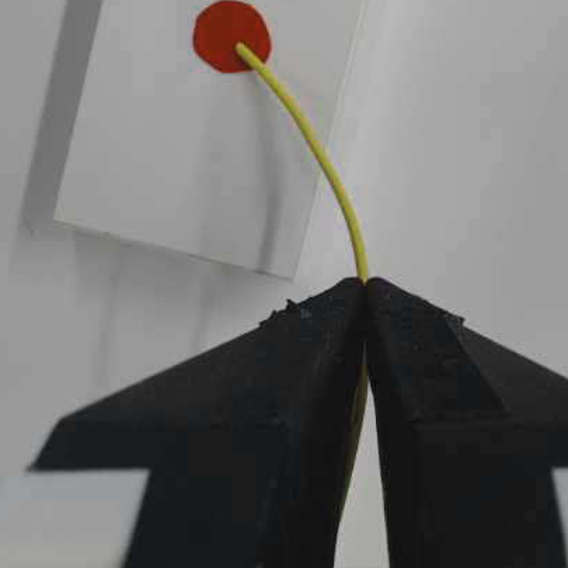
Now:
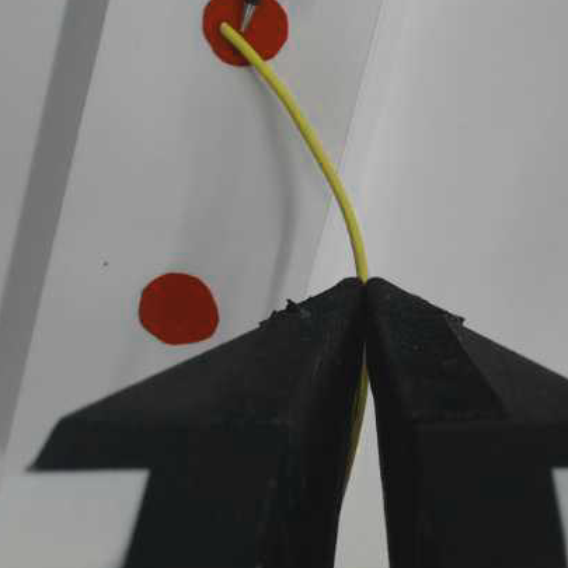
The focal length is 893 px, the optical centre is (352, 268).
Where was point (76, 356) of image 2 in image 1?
[131, 86]
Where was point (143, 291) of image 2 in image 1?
[197, 19]
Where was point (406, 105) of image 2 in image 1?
out of view
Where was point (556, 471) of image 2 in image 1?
on the gripper
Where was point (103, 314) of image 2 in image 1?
[157, 44]
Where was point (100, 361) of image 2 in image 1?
[154, 91]
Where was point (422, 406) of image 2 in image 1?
on the gripper
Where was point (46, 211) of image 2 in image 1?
out of view
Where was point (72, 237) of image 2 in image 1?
out of view
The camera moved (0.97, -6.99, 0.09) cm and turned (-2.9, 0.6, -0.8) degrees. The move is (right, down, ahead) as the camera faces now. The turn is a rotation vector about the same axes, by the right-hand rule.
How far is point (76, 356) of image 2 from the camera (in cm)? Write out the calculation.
Match in image 1: (131, 86)
Lens distortion: small
Without the rotation = (131, 86) rotated by (2.9, -0.6, 0.8) degrees = (121, 35)
Shift in y = 35 − 356 = -321 px
Pixels from centre = 35 − 268 = -233 px
Depth = (focal length × move down − pixels from centre × move ahead) ÷ shift = (893 × (-6.99) − (-233) × 0.09) ÷ (-321) = (-6242.07 − (-20.97)) ÷ (-321) = -6221.1 ÷ (-321) = 19.4 cm
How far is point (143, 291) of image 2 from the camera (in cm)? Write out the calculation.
Match in image 1: (197, 19)
Lens distortion: small
Without the rotation = (197, 19) rotated by (2.9, -0.6, 0.8) degrees = (189, -33)
Shift in y = -33 − 291 = -324 px
Pixels from centre = -33 − 268 = -301 px
Depth = (focal length × move down − pixels from centre × move ahead) ÷ shift = (893 × (-6.99) − (-301) × 0.09) ÷ (-324) = (-6242.07 − (-27.09)) ÷ (-324) = -6214.98 ÷ (-324) = 19.2 cm
